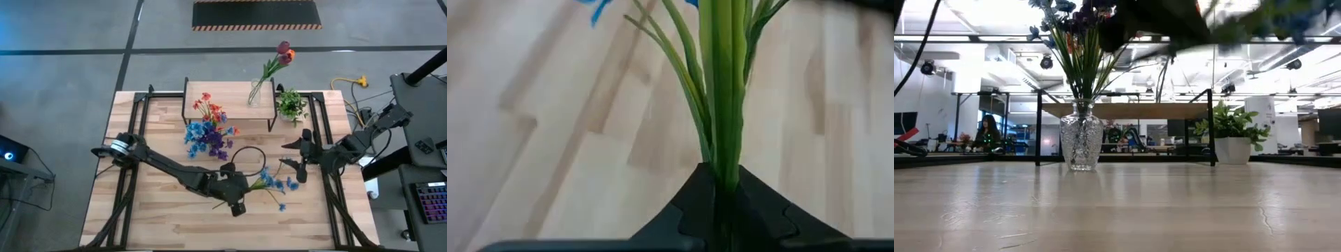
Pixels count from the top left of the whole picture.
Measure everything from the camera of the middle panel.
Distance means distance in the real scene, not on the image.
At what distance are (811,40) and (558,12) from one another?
29.8 centimetres

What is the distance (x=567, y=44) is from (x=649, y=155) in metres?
0.151

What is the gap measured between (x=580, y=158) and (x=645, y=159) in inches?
2.15

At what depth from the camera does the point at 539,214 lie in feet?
0.780

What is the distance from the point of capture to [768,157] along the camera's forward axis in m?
0.274

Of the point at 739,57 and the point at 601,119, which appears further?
the point at 601,119

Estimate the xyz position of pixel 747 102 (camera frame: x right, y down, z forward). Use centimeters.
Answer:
(7.9, -2.4, 30.1)

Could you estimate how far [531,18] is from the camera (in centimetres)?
33.5

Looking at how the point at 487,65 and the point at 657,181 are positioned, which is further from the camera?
the point at 487,65

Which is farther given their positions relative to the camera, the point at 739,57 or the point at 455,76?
the point at 455,76

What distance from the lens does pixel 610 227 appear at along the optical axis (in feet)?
0.774

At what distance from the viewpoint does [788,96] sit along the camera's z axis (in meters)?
0.309

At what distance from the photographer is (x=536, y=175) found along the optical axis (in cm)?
25.2

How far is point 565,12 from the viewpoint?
1.126 feet

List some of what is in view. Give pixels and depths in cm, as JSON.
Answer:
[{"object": "green stems", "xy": [719, 67], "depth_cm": 9.1}]

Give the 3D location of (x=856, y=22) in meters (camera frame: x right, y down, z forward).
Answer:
(0.245, -0.136, 0.374)

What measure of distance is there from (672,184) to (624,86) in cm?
10.9

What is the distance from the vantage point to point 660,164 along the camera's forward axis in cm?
26.4
